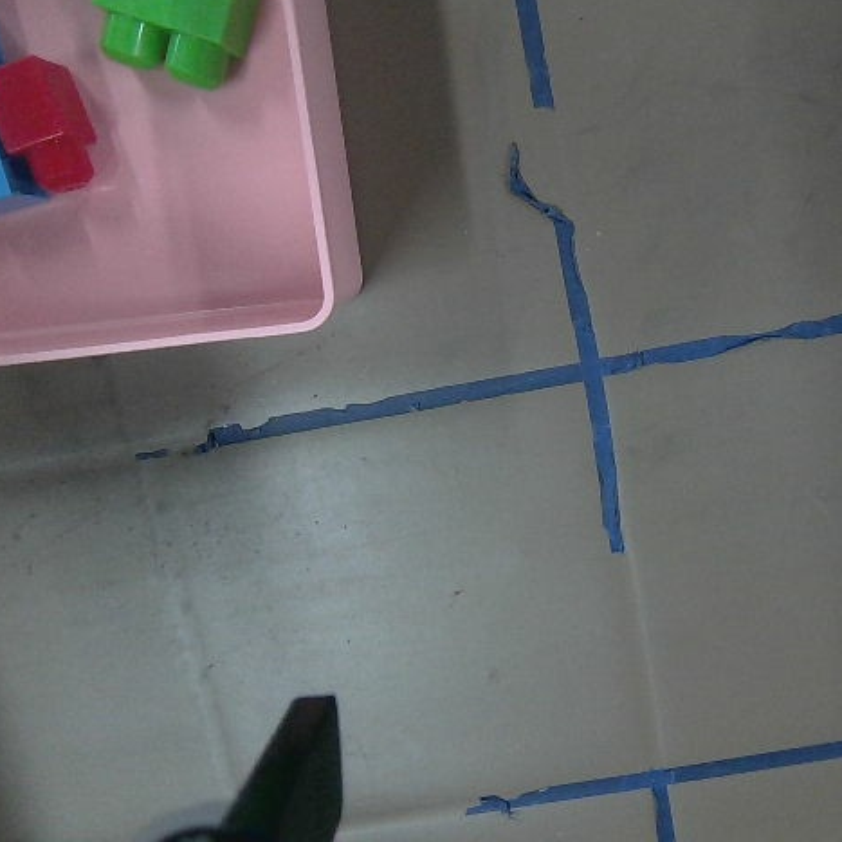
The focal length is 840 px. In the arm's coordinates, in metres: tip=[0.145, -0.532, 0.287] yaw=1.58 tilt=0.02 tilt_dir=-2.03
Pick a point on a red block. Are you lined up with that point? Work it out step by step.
Red block: pixel (38, 112)
Spot straight below the gripper: (563, 461)
Gap right in the image ≈ -0.242 m
Gap up in the image ≈ 0.178 m
Image right, in the arm's axes = (cos(yaw), sin(yaw)) = (cos(1.58), sin(1.58)) = (-0.009, 1.000)
Image up, in the arm's axes = (-sin(yaw), cos(yaw)) = (-1.000, -0.009)
Move = gap right × image right + gap up × image up = -0.242 × (-0.009, 1.000) + 0.178 × (-1.000, -0.009) = (-0.176, -0.244) m
Goal = tip + move = (0.145, -0.532) + (-0.176, -0.244) = (-0.031, -0.776) m
Distance to move = √((-0.176)² + (-0.244)²) = 0.301 m
Lined up (within 0.02 m)? 0.301 ≥ 0.02, so no
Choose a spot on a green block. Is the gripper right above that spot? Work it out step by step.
Green block: pixel (183, 22)
Spot straight below the gripper: (563, 461)
Gap right in the image ≈ -0.171 m
Gap up in the image ≈ 0.216 m
Image right, in the arm's axes = (cos(yaw), sin(yaw)) = (cos(1.58), sin(1.58)) = (-0.009, 1.000)
Image up, in the arm's axes = (-sin(yaw), cos(yaw)) = (-1.000, -0.009)
Move = gap right × image right + gap up × image up = -0.171 × (-0.009, 1.000) + 0.216 × (-1.000, -0.009) = (-0.214, -0.173) m
Goal = tip + move = (0.145, -0.532) + (-0.214, -0.173) = (-0.069, -0.705) m
Distance to move = √((-0.214)² + (-0.173)²) = 0.275 m
Lined up (within 0.02 m)? 0.275 ≥ 0.02, so no
